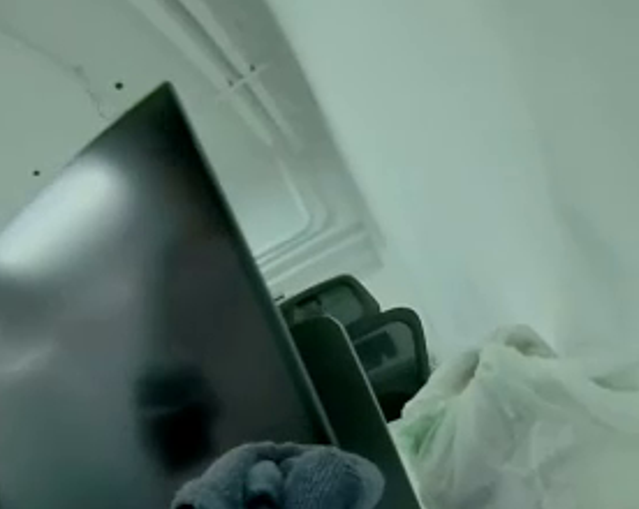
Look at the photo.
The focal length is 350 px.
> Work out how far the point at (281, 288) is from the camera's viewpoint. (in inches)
138.6 in
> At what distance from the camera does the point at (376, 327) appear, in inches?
39.1 in
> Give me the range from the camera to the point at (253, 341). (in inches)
7.7 in
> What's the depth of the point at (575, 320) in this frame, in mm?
356 mm
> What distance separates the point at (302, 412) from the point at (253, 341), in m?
0.051 m
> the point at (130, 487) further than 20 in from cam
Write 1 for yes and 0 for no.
0
